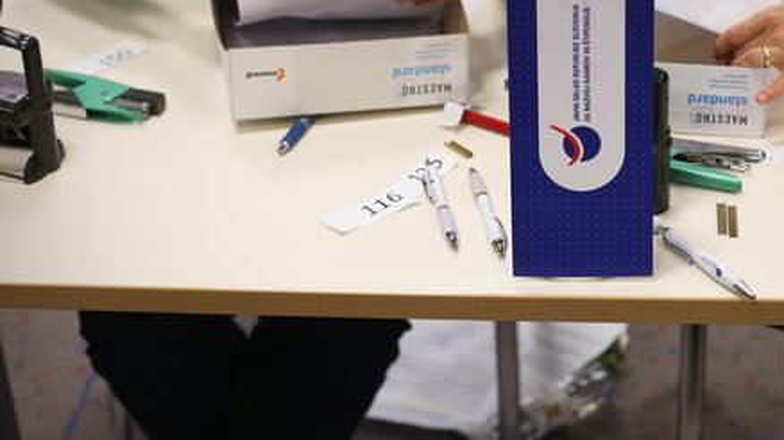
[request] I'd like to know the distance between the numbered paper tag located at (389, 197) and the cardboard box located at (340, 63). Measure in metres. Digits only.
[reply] 0.15
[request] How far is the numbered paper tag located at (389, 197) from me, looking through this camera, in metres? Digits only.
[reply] 1.68
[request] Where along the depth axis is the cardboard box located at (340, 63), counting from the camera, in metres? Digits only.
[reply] 1.77
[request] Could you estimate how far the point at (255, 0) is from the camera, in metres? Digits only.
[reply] 1.77
